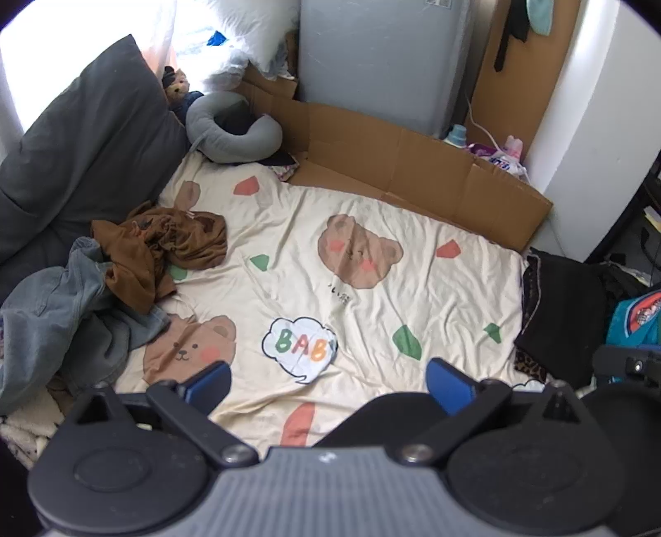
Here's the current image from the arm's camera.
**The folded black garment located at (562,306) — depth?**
53.5 cm or so.

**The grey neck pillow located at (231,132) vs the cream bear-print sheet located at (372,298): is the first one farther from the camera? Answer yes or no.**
yes

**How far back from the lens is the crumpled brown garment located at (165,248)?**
Depth: 59.3 cm.

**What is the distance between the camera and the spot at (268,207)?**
75.2 cm, roughly.

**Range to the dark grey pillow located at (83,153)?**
47.4 cm from the camera.

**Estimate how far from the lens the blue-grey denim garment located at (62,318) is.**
That's 38.0 cm.

